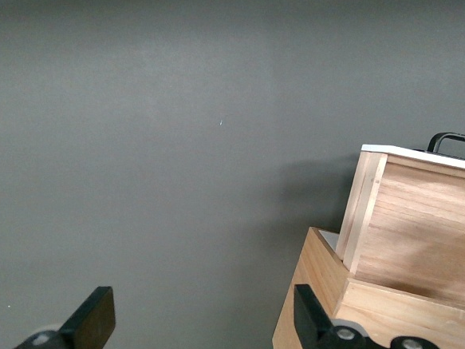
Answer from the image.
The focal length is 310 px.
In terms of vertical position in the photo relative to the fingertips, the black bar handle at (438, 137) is further up.
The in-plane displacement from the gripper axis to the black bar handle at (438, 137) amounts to 28.8 cm right and 10.8 cm up.
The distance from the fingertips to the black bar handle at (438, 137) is 39.4 cm.
